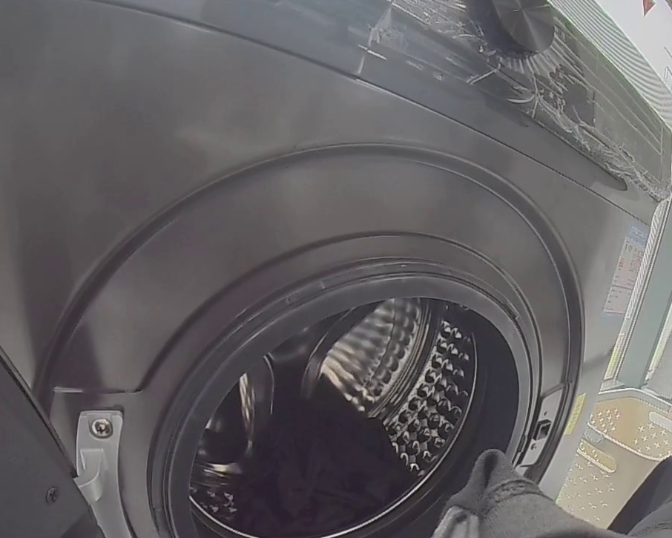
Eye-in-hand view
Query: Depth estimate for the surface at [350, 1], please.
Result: 6.6 inches
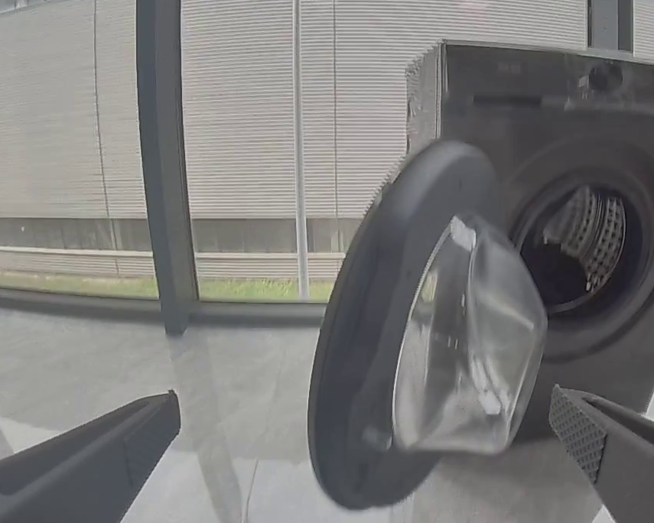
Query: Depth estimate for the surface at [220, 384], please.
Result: 43.3 inches
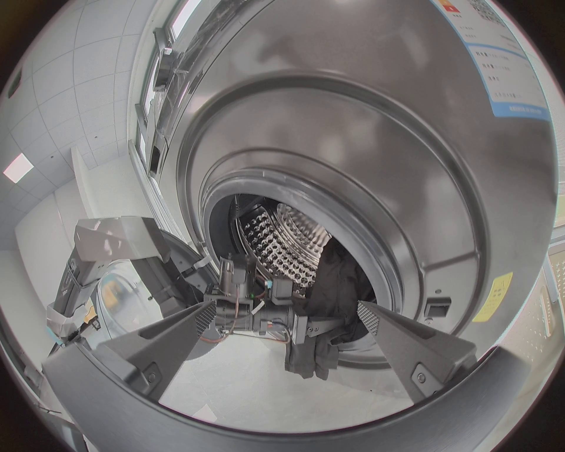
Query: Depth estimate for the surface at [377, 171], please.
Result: 2.9 inches
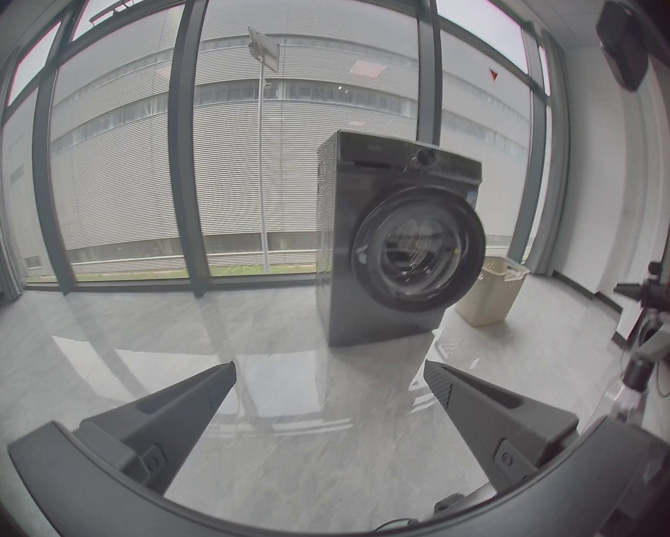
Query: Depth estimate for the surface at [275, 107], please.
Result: 35.1 inches
